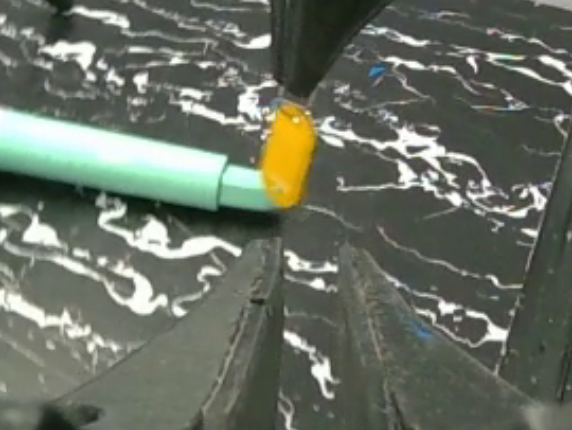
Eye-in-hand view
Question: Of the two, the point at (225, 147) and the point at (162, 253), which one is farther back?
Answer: the point at (225, 147)

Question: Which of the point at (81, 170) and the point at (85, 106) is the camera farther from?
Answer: the point at (85, 106)

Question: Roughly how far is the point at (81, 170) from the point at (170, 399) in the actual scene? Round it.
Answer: about 41 centimeters

